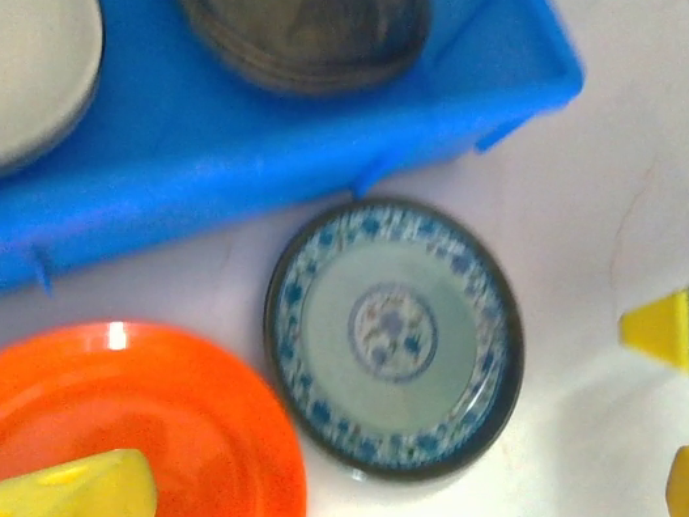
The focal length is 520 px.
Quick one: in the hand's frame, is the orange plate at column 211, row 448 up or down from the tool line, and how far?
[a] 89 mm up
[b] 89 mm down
b
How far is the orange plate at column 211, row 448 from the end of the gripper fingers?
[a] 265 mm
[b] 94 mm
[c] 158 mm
c
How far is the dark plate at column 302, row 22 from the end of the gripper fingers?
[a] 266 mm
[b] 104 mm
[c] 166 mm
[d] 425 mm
a
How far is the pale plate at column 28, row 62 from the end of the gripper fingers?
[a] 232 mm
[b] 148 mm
a
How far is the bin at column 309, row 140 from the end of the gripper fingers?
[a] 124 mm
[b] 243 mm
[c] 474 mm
a
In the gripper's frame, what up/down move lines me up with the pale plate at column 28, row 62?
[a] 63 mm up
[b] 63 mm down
a
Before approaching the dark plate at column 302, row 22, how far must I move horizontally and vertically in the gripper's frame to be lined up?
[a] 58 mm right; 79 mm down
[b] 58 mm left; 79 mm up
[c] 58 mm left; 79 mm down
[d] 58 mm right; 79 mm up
b
